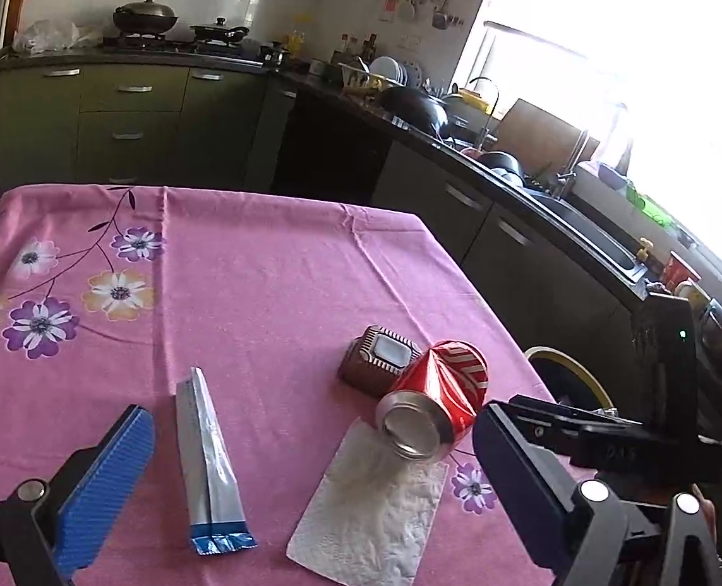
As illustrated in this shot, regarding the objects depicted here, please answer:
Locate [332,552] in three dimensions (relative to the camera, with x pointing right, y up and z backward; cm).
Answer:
(-1.3, -16.4, -20.7)

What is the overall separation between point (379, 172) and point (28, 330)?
1121 mm

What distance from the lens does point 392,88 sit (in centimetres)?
123.7

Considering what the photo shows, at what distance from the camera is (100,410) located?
21.8 cm

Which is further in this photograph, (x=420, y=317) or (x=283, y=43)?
(x=283, y=43)

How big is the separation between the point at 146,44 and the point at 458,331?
182.4 centimetres

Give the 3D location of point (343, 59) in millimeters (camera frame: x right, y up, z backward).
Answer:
(-51, 1150, -1675)

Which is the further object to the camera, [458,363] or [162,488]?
[458,363]

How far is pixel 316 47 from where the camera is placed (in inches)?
77.07

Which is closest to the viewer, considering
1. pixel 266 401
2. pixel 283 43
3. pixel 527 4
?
pixel 266 401

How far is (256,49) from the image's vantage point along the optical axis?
1690mm

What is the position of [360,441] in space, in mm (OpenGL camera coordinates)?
(1, -114, -287)

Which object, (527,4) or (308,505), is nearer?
(308,505)

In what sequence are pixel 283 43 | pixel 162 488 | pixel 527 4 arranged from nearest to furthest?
pixel 162 488
pixel 527 4
pixel 283 43

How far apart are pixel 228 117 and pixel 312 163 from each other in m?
0.55

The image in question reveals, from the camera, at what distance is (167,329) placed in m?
0.30

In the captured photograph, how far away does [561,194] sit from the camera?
119.3cm

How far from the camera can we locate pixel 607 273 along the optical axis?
2.422ft

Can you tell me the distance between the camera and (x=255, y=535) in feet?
0.65

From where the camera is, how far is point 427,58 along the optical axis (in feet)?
5.24

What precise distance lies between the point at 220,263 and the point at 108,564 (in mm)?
319

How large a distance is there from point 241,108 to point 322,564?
1.84 metres

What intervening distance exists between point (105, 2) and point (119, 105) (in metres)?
0.70
